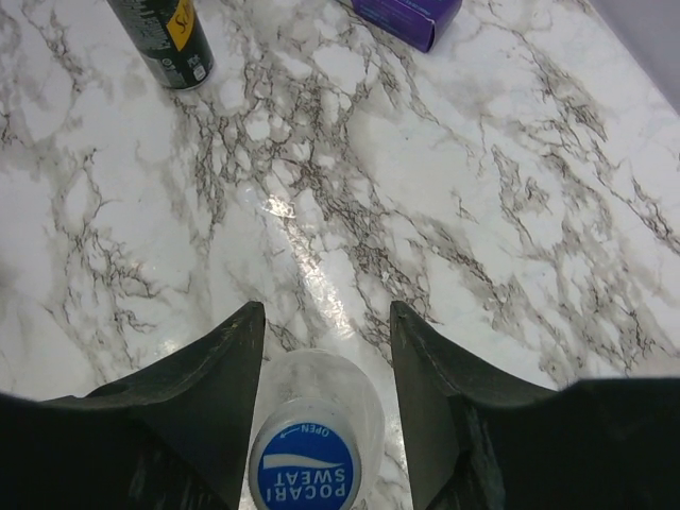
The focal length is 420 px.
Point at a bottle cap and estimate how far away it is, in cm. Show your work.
Location: (305, 461)
Edge pixels: (251, 453), (358, 453)
Span in the image = 358 - 251 = 107 px
True span ≈ 2.8 cm
Distance = focal length × true span / span in the image = 420 × 2.8 / 107 = 11.0 cm
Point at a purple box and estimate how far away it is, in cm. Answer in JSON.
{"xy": [417, 21], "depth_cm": 36.4}
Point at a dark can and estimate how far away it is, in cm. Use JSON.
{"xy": [164, 29], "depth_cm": 30.9}
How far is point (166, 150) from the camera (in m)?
0.365
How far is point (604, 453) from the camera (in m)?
0.034
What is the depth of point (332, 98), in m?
0.378
